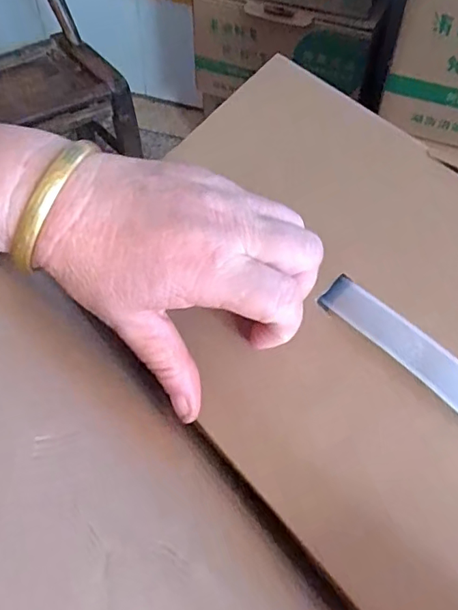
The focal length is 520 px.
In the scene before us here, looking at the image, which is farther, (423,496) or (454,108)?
(454,108)

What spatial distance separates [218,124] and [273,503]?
20.8cm

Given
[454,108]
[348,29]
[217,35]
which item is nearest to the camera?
[454,108]

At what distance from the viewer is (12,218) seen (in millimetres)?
209

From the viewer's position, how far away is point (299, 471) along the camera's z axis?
8.97 inches

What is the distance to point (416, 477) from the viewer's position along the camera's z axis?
216 millimetres

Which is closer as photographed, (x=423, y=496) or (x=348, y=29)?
(x=423, y=496)

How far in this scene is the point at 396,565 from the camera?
20.9cm

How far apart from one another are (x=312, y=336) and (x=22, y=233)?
13.4 cm

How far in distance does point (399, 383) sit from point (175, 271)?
110mm

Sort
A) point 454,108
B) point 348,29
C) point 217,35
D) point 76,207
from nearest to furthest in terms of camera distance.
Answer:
point 76,207 < point 454,108 < point 348,29 < point 217,35

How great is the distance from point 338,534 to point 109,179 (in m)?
0.172

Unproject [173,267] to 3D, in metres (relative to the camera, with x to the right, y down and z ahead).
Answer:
(-0.022, -0.015, 0.206)

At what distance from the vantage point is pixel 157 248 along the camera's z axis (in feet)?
0.674

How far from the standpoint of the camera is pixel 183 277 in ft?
0.670

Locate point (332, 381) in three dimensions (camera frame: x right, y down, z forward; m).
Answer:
(0.047, 0.034, 0.237)

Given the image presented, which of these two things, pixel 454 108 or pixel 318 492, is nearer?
pixel 318 492

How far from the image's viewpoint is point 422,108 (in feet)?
2.110

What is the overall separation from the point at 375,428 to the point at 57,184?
0.550ft

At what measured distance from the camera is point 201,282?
0.205 metres

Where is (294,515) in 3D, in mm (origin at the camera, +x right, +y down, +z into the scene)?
(27, 86, 222)

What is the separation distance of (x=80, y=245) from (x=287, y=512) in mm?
138

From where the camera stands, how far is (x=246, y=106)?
298 millimetres
